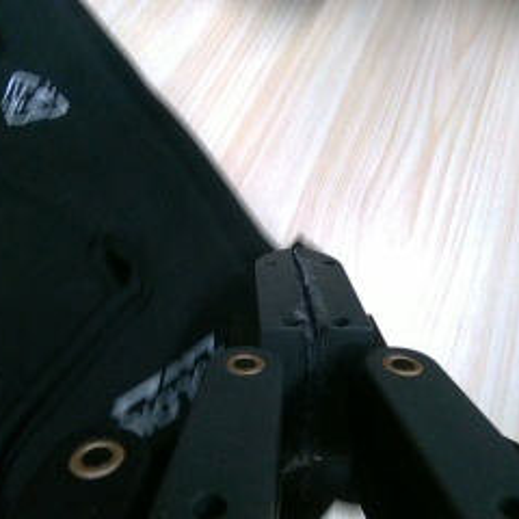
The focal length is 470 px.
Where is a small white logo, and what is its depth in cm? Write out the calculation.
Location: (35, 102)
Endpoints: (0, 102), (57, 90)
Span in the image = sqrt((57 - 0)^2 + (102 - 90)^2) = 58 px
True span: about 1.7 cm
Depth = focal length * true span / span in the image = 470 * 1.7 / 58 = 13.8 cm
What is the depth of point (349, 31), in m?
0.20
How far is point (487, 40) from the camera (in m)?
0.22
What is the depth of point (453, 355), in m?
0.15
